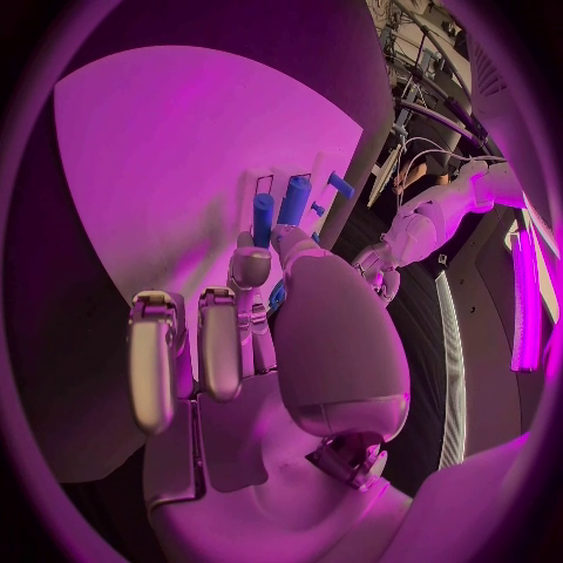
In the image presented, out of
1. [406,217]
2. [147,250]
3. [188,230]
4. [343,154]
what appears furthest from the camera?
[406,217]

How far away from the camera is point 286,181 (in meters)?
0.13

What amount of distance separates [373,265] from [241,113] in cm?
38.4

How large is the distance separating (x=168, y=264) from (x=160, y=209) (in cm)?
3.8

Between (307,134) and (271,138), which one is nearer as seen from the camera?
(271,138)

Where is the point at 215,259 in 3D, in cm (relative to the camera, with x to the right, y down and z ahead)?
(-6.0, -1.6, 14.5)

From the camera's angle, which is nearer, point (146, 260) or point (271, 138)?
point (146, 260)

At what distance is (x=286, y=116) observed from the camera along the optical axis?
0.11 m

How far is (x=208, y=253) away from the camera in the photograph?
0.13m

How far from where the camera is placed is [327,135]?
0.16m

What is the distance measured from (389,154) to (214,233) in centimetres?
170.3

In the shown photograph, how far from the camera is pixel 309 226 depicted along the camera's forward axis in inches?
11.19

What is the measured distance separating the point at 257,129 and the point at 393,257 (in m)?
0.36

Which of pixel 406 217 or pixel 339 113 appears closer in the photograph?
pixel 339 113

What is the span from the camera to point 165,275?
106 millimetres

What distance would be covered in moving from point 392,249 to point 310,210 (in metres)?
0.23

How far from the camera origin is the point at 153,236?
0.08 m

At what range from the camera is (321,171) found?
19.7 cm

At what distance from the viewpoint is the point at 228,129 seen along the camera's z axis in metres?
0.08

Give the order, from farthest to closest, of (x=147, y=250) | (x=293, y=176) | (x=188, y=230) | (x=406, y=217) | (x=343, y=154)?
(x=406, y=217), (x=343, y=154), (x=293, y=176), (x=188, y=230), (x=147, y=250)

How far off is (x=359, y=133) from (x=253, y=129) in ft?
0.87

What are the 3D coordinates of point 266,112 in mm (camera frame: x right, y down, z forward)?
(-8, -101, 92)

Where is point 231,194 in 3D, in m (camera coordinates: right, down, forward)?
(-0.036, -0.056, 0.116)
